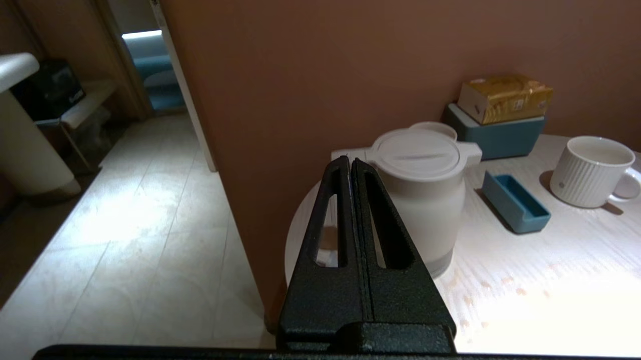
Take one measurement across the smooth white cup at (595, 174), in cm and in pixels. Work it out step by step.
Real span ≈ 12.9 cm
Endpoints: (595, 136), (595, 207)
Apparent span = 207 − 136 = 71 px
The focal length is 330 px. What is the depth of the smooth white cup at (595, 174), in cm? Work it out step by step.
Depth = focal length × real span / apparent span = 330 × 12.9 / 71 = 60.0 cm
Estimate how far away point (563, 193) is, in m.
0.60
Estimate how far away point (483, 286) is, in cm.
48.3
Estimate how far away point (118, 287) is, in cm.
148.6
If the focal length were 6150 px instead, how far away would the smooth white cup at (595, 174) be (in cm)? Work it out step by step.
Depth = focal length × real span / apparent span = 6150 × 12.9 / 71 = 1117.4 cm
